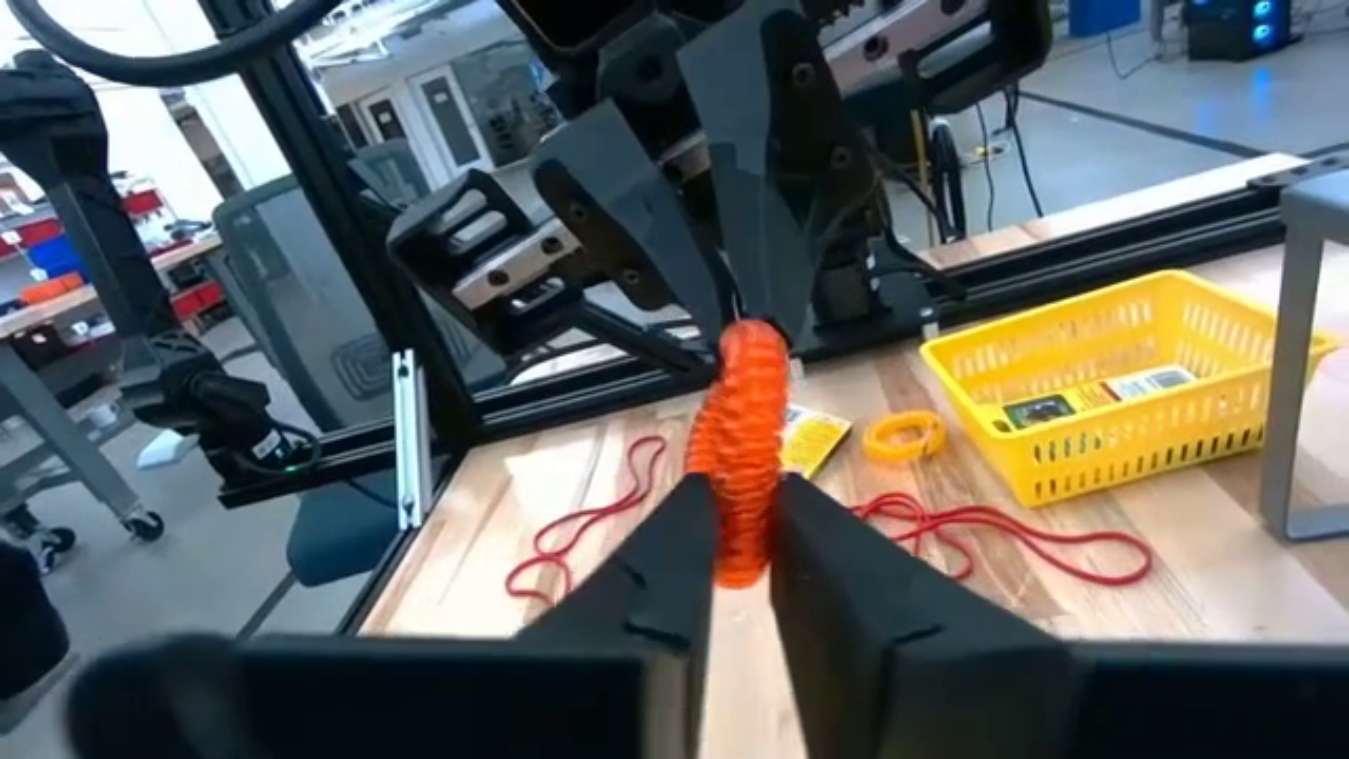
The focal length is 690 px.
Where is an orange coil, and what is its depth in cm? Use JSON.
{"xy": [738, 424], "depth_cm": 10.3}
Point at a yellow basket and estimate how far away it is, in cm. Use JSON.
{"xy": [1164, 319], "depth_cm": 40.2}
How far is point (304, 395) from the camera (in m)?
1.547
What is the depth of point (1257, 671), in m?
0.034
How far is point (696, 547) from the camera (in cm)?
7.7
